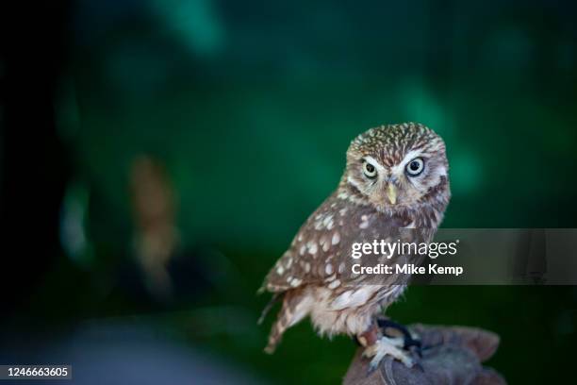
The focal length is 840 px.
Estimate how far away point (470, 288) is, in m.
0.681
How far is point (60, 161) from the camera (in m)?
0.744
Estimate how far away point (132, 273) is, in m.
0.751
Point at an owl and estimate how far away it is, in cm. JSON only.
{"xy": [357, 215], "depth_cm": 61.1}
